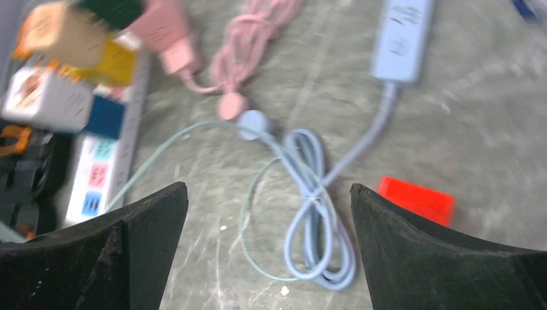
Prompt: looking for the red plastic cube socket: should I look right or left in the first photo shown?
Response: Right.

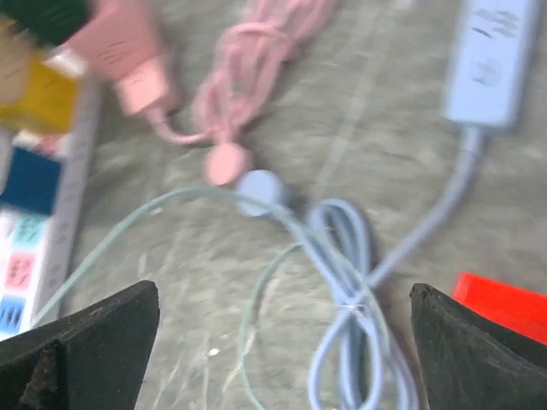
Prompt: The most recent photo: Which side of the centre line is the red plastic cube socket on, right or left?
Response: Right.

